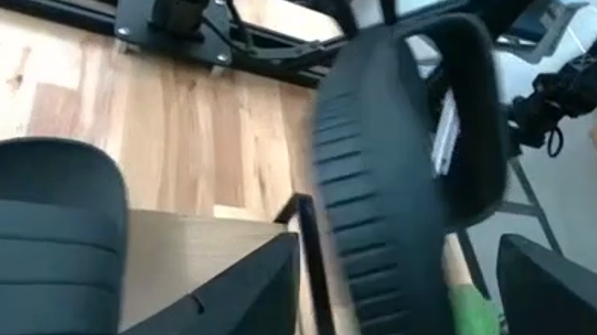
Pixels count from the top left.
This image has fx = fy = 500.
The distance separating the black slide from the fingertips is 7 in.
